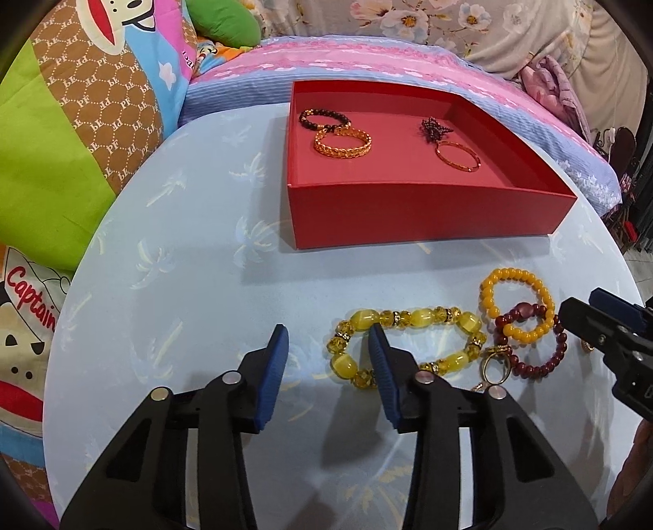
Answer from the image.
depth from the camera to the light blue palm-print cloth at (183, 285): 14 cm.
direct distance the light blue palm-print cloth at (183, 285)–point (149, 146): 26 cm.
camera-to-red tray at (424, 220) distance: 14 cm.
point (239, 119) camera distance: 29 cm.
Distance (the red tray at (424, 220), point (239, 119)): 30 cm.
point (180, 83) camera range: 30 cm.
